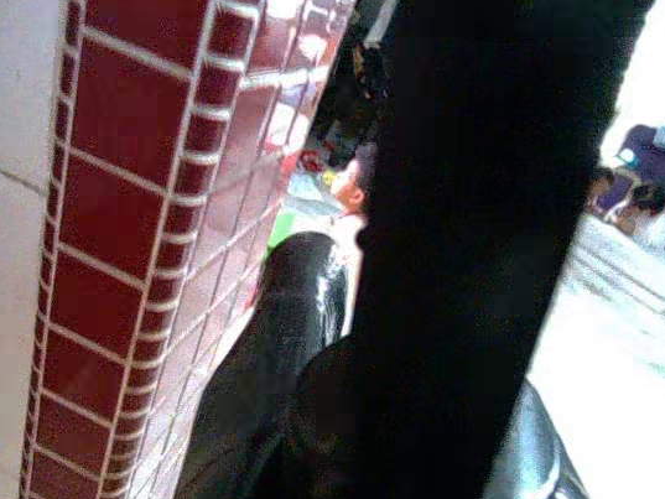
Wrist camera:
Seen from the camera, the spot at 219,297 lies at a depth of 31.6 cm.
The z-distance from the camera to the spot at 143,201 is 22.9 cm.
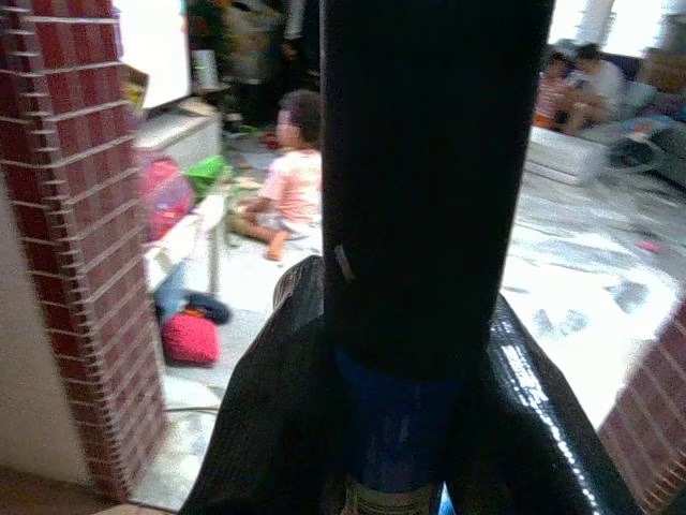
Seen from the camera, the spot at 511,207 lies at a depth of 6.1 cm.
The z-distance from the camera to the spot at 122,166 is 65.0 cm.
